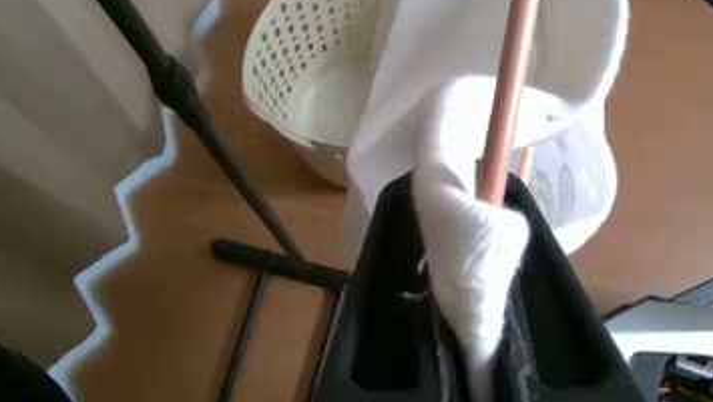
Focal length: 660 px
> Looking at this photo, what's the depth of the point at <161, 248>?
1.34 metres
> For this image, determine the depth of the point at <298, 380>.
1.23 metres
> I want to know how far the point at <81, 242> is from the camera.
1.21 metres
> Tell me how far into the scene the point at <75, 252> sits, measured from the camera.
1.20 metres
